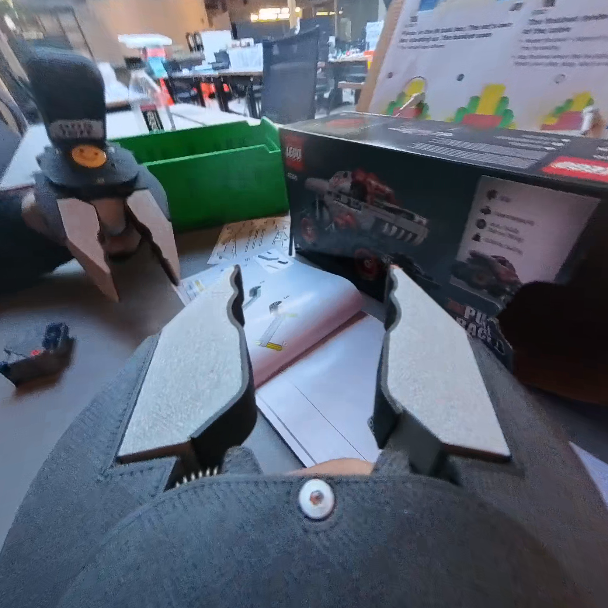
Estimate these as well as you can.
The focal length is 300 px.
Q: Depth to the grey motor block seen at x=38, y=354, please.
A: Maybe 25 centimeters.
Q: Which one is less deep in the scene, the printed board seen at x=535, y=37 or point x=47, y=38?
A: It's the printed board seen at x=535, y=37.
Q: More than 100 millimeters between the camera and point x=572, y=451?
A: nope
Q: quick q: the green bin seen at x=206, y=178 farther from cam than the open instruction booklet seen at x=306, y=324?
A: yep
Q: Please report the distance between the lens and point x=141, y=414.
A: Roughly 7 centimeters.
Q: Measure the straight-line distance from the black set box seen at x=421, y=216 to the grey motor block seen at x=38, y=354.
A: Straight line: 32 centimeters.
